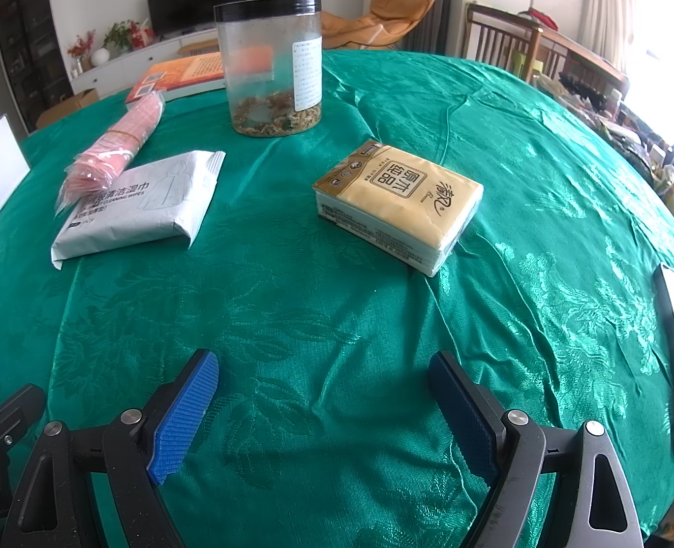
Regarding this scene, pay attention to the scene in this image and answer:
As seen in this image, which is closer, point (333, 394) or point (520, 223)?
point (333, 394)

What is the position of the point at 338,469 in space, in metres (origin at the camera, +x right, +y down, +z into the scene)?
(0.002, 0.070, 0.092)

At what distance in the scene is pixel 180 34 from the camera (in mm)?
1734

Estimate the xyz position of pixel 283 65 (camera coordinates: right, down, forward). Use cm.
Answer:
(-3.7, -15.4, 18.3)

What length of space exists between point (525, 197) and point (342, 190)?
0.149 metres

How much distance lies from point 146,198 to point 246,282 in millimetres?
87

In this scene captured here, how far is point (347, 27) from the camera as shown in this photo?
1.358 meters

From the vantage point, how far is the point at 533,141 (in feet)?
0.837

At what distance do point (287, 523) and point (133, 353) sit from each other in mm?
99

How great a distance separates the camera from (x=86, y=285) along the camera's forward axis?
13.4 centimetres

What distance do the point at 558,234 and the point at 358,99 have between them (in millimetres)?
231

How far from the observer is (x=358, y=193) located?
0.142m

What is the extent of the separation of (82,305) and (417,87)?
402 mm

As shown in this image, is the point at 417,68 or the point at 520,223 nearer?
the point at 520,223

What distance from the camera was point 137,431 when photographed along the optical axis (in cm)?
5.9

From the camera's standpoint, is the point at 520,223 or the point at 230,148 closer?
the point at 520,223

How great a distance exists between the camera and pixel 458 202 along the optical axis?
0.133 m

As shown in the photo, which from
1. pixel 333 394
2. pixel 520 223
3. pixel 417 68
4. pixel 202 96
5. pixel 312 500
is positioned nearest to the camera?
pixel 312 500

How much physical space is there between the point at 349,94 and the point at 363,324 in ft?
0.877

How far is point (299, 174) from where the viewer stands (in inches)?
7.54

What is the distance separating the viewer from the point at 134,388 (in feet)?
0.340

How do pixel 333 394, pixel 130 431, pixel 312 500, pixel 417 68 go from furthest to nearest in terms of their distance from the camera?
pixel 417 68 → pixel 333 394 → pixel 312 500 → pixel 130 431

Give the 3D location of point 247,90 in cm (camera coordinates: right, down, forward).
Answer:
(-6.7, -14.3, 19.7)
